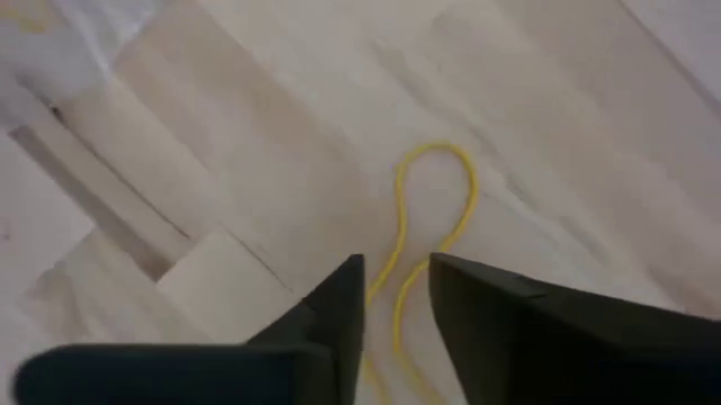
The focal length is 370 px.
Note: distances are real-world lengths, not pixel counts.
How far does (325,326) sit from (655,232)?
0.155 metres

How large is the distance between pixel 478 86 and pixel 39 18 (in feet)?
0.575

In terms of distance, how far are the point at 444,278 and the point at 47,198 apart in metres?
0.149

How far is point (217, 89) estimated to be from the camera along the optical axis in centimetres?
14.4

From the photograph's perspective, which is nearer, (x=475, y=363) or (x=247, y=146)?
(x=475, y=363)

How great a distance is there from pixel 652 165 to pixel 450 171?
87 millimetres

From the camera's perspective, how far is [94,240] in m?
0.137

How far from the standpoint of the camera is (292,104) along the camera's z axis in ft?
0.476

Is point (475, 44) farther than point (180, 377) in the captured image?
Yes

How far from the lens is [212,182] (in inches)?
5.56

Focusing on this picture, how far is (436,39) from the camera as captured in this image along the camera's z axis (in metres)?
0.150

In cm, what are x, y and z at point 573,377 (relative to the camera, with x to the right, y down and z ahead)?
(3.0, 2.4, 5.1)

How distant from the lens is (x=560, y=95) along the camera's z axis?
152 millimetres

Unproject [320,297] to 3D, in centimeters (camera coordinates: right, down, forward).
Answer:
(-0.9, 1.9, 7.6)

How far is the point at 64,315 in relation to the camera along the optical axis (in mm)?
135

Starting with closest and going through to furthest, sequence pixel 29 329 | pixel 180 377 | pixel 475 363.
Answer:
pixel 180 377 < pixel 475 363 < pixel 29 329

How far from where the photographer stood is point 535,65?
15.2 cm

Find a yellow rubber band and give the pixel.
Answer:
(423, 225)
